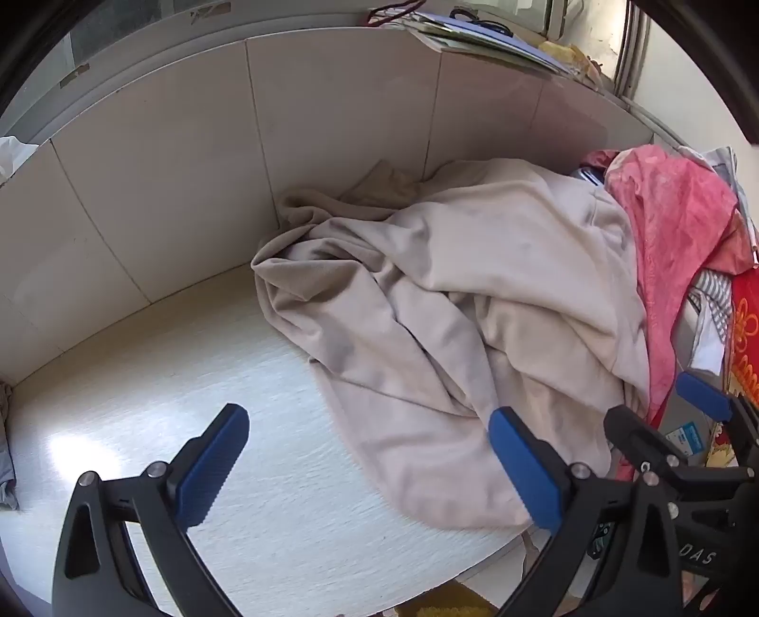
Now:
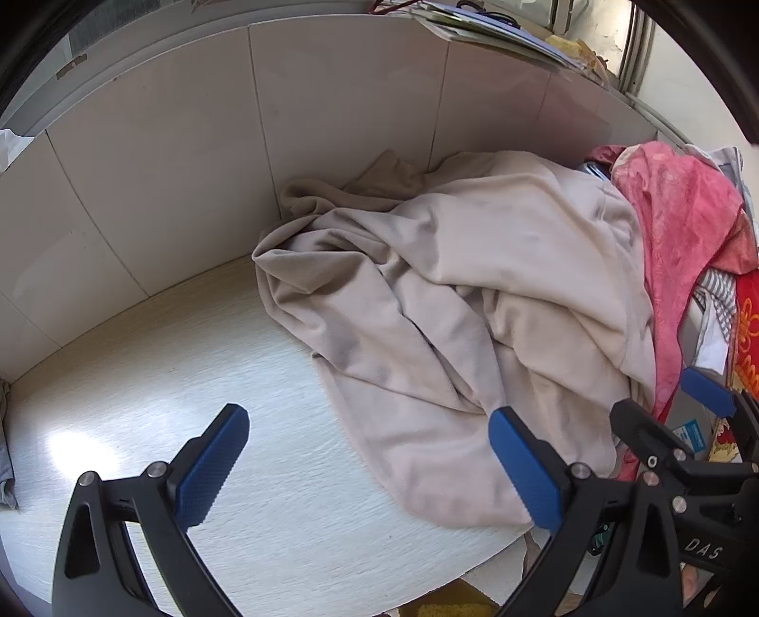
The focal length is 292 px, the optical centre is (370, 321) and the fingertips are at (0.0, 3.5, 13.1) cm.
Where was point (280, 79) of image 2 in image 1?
[277, 92]
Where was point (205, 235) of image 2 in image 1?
[205, 243]
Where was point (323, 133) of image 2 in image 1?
[319, 144]
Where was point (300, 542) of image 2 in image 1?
[296, 543]
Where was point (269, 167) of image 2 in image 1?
[267, 178]
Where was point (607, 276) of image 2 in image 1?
[598, 281]
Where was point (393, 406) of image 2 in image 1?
[389, 410]
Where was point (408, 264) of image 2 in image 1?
[401, 271]
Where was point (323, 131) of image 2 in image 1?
[319, 142]
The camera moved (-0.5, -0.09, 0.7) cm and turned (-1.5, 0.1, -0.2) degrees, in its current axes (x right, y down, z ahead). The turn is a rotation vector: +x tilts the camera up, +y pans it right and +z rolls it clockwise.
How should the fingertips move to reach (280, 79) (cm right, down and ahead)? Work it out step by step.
In image 1: (277, 92)
Lens distortion: too large to triangulate
Depth by eye ≈ 17.8 cm
Right of the camera ≈ -7.8 cm
Down from the camera ≈ -21.0 cm
Offset = (right, down, depth) − fingertips = (-7.8, -21.0, 17.8) − (0.0, 3.5, 13.1) = (-7.8, -24.5, 4.7) cm
Between the fingers? no
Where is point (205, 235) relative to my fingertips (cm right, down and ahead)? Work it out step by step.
In image 1: (205, 243)
Lens distortion: too large to triangulate
Depth by eye ≈ 27.1 cm
Right of the camera ≈ -18.0 cm
Down from the camera ≈ -9.4 cm
Offset = (right, down, depth) − fingertips = (-18.0, -9.4, 27.1) − (0.0, 3.5, 13.1) = (-18.0, -12.9, 14.0) cm
Between the fingers? no
